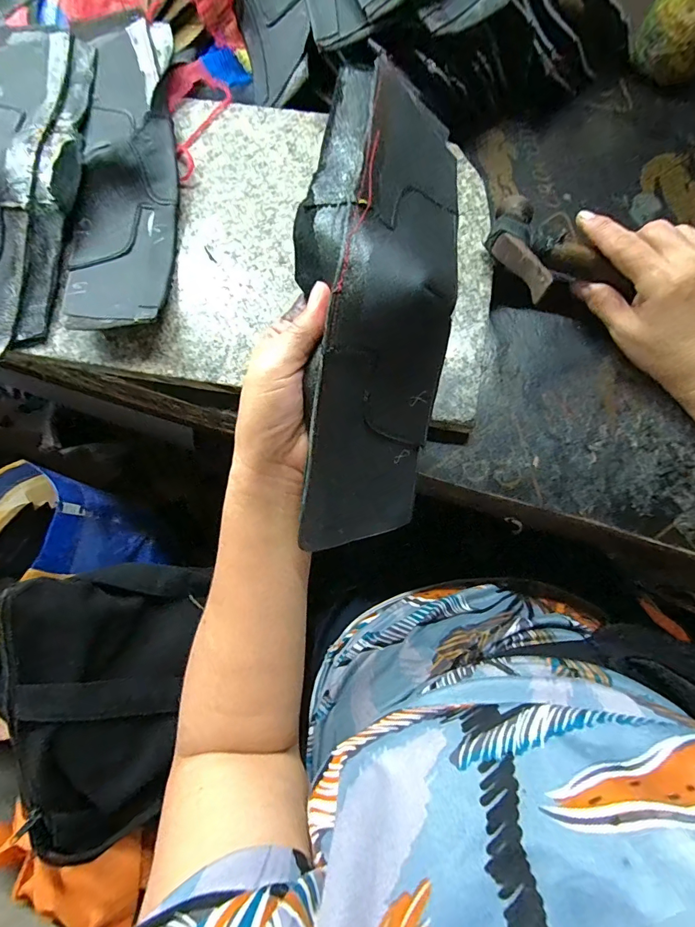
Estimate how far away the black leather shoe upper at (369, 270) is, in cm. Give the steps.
Opposite edges: (378, 56), (378, 534)
Real size ≈ 29.1 cm
Size in pixels = 534 - 56 = 478 px
Focal length ≈ 400 px
Distance = focal length × real size / size in pixels = 400 × 29.1 / 478 = 24.4 cm
